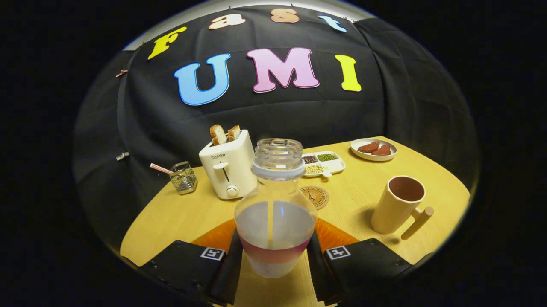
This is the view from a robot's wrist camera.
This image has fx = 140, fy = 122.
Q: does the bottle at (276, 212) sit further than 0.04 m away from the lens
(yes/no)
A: Yes
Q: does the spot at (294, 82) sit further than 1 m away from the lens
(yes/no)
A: No
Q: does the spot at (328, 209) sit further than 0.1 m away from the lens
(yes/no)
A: Yes
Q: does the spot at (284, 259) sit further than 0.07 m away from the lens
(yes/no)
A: Yes
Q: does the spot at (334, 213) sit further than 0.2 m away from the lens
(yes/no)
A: Yes
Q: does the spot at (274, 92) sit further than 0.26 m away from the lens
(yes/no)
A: Yes
